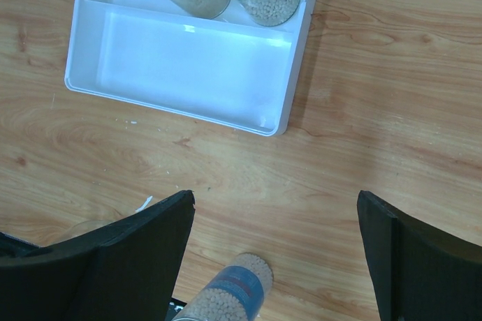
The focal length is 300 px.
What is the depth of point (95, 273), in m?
0.073
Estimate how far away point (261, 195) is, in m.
0.353
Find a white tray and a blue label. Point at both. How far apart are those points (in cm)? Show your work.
White tray: pixel (209, 70), depth ≈ 35.3 cm
Blue label: pixel (236, 280), depth ≈ 29.2 cm
Difference across the image ≈ 22.7 cm
Depth difference = 35.3 - 29.2 = 6.1 cm
Straight-line distance = sqrt(difference across the image^2 + depth difference^2) = sqrt(22.7^2 + 6.1^2) = 23.5 cm
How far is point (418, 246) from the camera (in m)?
0.081
